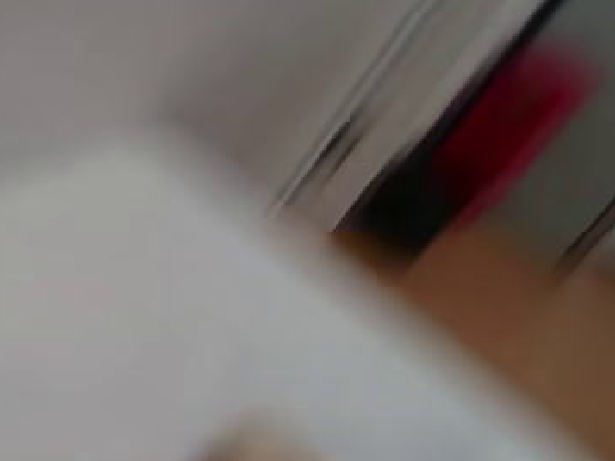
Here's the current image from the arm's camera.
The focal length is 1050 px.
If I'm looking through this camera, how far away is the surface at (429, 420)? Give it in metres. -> about 0.698 metres
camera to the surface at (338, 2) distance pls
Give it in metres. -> about 0.935 metres
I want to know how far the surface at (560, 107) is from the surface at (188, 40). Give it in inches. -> about 70.8 inches
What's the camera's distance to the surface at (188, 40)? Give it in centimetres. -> about 71.4 centimetres
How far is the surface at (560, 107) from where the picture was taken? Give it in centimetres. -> about 238.4 centimetres
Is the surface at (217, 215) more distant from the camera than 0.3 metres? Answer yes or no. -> yes
